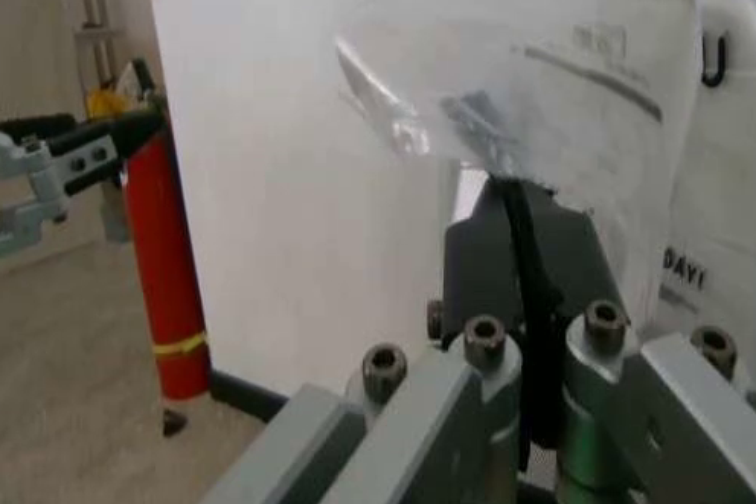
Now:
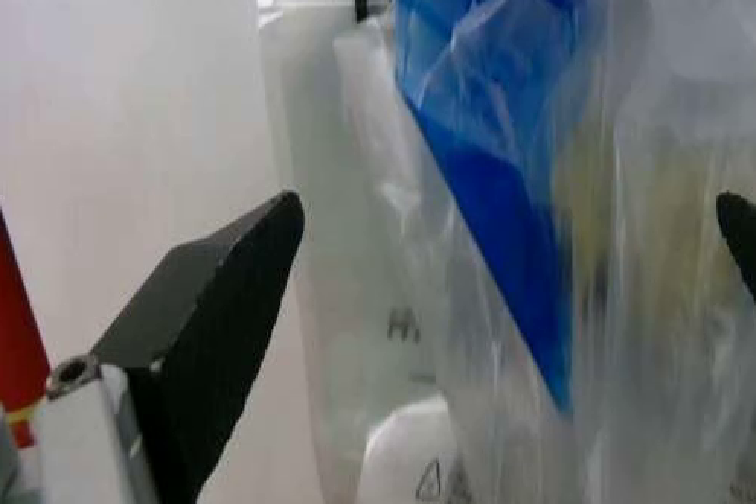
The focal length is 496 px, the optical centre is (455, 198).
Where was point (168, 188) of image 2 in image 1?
[329, 171]
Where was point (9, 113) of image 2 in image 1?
[204, 121]
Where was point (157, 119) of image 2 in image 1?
[327, 126]
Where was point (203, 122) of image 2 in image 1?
[362, 128]
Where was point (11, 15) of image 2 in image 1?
[218, 56]
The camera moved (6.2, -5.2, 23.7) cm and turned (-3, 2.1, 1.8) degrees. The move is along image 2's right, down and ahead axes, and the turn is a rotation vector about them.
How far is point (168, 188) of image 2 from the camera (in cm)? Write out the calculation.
Match in image 1: (329, 171)
Lens distortion: small
Corrected for the turn = (329, 171) rotated by (3, -2.1, -1.8) degrees = (308, 149)
Disparity in x = 308 − 168 = 140 px
Pixels from centre = 308 − 455 = -147 px
Depth = (focal length × move right − pixels from centre × move ahead) ÷ disparity = (496 × 6.2 − (-147) × 23.7) ÷ 140 = (3075.2 − (-3483.9)) ÷ 140 = 6559.1 ÷ 140 = 46.9 cm
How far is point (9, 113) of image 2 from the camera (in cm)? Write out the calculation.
Match in image 1: (204, 121)
Lens distortion: small, but non-square pixels can throw off triangulation
Estimated depth ≈ 56.6 cm
